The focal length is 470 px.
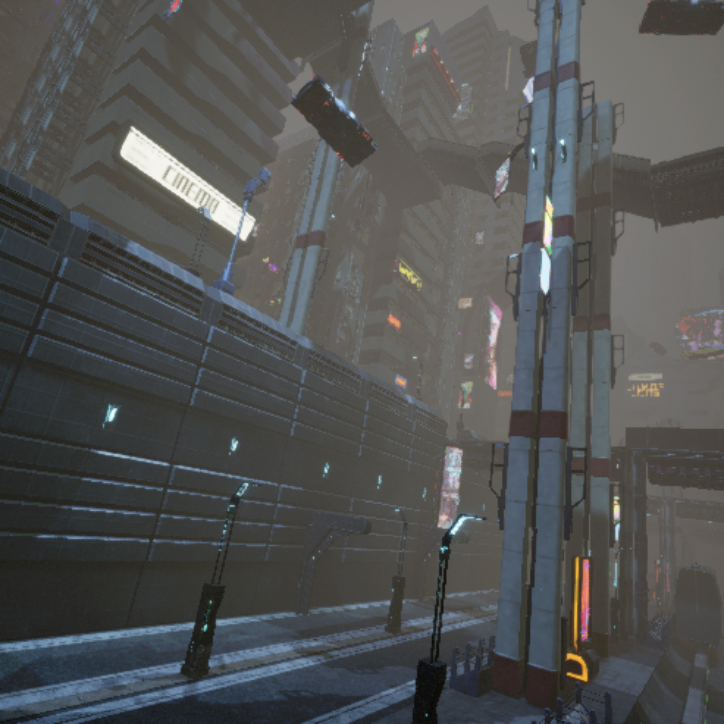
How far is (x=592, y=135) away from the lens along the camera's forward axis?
33.7 meters

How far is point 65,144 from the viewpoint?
110 feet

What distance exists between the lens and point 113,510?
16.9 meters

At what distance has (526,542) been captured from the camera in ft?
58.2

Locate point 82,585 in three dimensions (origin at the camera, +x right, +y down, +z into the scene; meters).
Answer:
(-9.44, 7.57, 16.06)

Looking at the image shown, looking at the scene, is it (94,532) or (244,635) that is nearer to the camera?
(94,532)

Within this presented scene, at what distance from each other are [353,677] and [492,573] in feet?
110

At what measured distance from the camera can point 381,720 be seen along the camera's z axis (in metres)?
12.8

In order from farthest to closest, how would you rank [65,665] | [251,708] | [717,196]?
[717,196] > [65,665] > [251,708]

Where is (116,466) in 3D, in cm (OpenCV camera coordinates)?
(-874, 373, 1695)

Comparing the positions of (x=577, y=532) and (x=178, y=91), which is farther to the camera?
(x=178, y=91)

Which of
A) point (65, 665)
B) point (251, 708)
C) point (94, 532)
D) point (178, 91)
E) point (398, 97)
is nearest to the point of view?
point (251, 708)

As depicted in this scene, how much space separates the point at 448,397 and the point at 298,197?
3331cm

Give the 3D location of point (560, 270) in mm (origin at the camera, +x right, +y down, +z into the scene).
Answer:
(8591, -3931, 20178)

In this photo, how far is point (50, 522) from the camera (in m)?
15.2

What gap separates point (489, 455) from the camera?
37.9m

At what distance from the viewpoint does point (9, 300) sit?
48.1 ft

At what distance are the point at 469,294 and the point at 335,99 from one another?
58.5m

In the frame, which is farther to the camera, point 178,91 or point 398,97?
point 398,97

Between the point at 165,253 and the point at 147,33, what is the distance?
1420 centimetres

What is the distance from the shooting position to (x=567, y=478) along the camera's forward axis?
57.5 feet

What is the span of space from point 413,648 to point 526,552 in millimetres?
7056

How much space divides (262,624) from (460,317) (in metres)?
61.0
